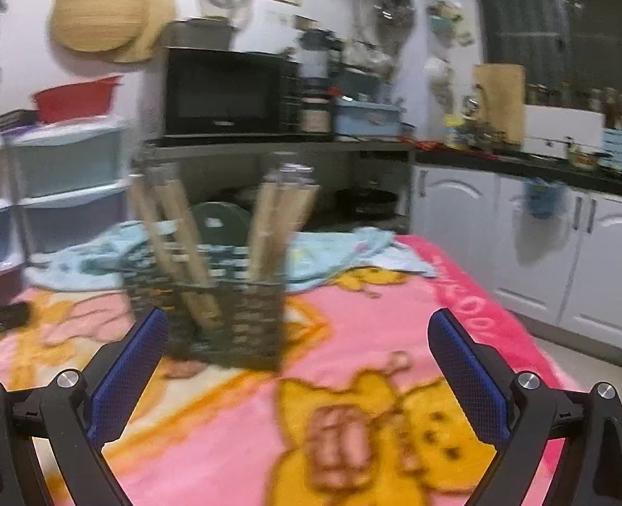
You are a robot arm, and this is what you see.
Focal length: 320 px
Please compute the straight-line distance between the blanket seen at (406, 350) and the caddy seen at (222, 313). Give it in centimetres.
20 centimetres
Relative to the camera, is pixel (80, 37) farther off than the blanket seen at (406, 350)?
yes
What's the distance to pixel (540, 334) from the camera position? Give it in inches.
44 inches
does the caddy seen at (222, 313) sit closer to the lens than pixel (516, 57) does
yes
